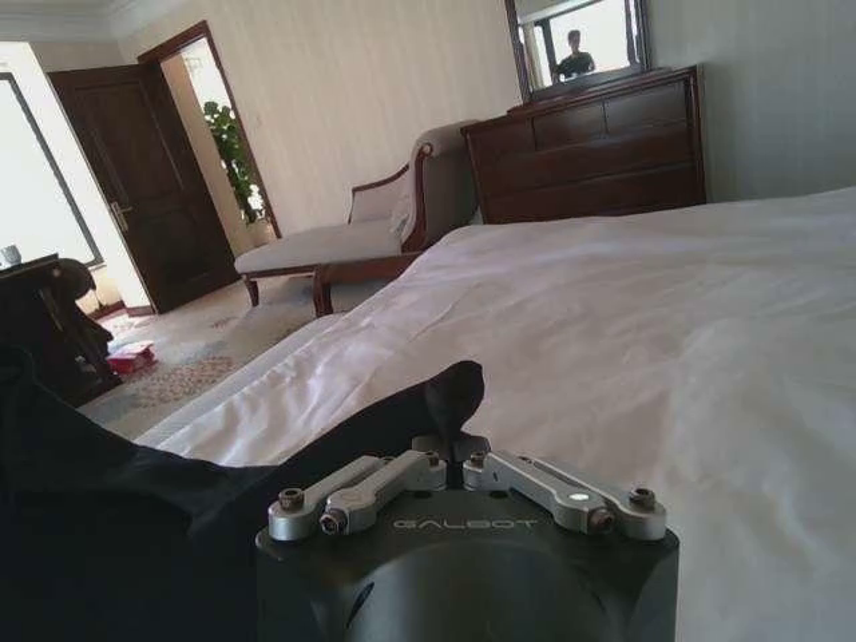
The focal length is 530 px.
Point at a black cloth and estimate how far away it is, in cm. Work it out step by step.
Position in the image: (578, 63)
Endpoints: (558, 70), (592, 59)
Size in the image = √((592 − 558)² + (70 − 59)²) = 36 px
True size ≈ 18.5 cm
Distance from the camera = focal length × true size / size in the image = 530 × 18.5 / 36 = 272.4 cm
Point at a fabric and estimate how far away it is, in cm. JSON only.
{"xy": [355, 241], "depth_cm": 331.2}
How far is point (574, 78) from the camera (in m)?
2.888
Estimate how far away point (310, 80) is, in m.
3.747
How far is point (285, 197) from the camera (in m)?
4.332
